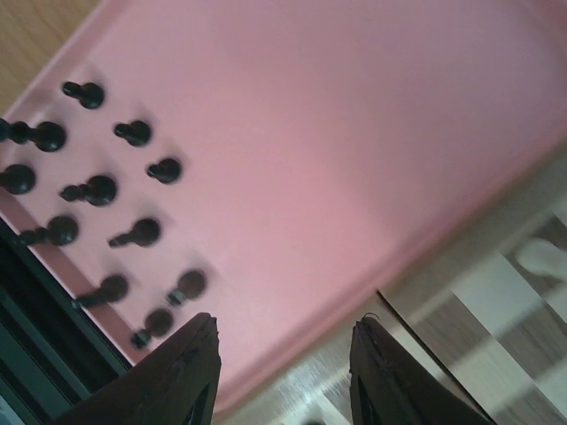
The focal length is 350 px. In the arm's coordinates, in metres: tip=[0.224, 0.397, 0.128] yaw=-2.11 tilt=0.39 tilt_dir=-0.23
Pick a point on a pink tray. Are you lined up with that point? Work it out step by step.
Pink tray: at (339, 130)
Spot straight below the gripper: (312, 256)
Offset right in the picture: about 0.014 m
Offset up in the picture: about 0.071 m
Picture right, in the arm's axes = (cos(yaw), sin(yaw)) = (cos(-2.11), sin(-2.11)) = (-0.513, -0.858)
Picture up, in the arm's axes = (-sin(yaw), cos(yaw)) = (0.858, -0.513)
Move = offset right * picture right + offset up * picture up = 0.014 * (-0.513, -0.858) + 0.071 * (0.858, -0.513) = (0.054, -0.048) m
Target = tip + move = (0.224, 0.397) + (0.054, -0.048) = (0.278, 0.349) m
Distance to move = sqrt(0.054^2 + (-0.048)^2) = 0.072 m
Lined up (within 0.02 m)? 0.072 >= 0.02, so no
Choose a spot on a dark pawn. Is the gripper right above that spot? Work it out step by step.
Dark pawn: at (99, 190)
Spot straight below the gripper: (312, 256)
Offset right in the picture: about -0.126 m
Offset up in the picture: about 0.038 m
Picture right, in the arm's axes = (cos(yaw), sin(yaw)) = (cos(-2.11), sin(-2.11)) = (-0.513, -0.858)
Picture up, in the arm's axes = (-sin(yaw), cos(yaw)) = (0.858, -0.513)
Move = offset right * picture right + offset up * picture up = -0.126 * (-0.513, -0.858) + 0.038 * (0.858, -0.513) = (0.097, 0.089) m
Target = tip + move = (0.224, 0.397) + (0.097, 0.089) = (0.321, 0.486) m
Distance to move = sqrt(0.097^2 + 0.089^2) = 0.132 m
Lined up (within 0.02 m)? 0.132 >= 0.02, so no
